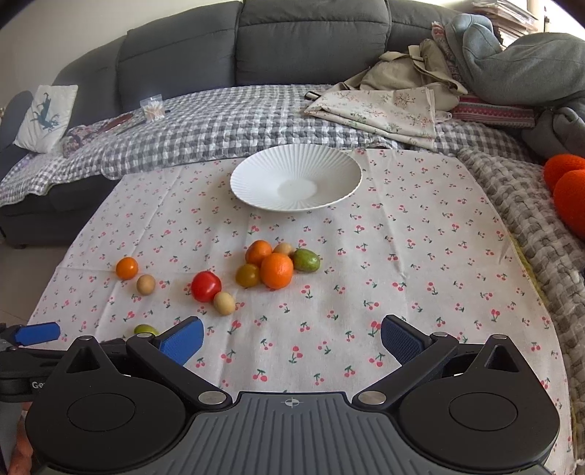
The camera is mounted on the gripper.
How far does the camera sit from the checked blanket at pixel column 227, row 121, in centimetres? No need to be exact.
58

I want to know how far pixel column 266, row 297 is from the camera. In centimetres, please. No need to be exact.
31

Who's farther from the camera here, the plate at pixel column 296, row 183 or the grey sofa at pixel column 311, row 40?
grey sofa

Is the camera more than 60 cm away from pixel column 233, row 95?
Yes

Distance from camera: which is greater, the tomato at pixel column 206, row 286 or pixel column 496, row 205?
pixel column 496, row 205

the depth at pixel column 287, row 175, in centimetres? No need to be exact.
48

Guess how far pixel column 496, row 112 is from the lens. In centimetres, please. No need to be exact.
49

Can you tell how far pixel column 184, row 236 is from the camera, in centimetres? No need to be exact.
41

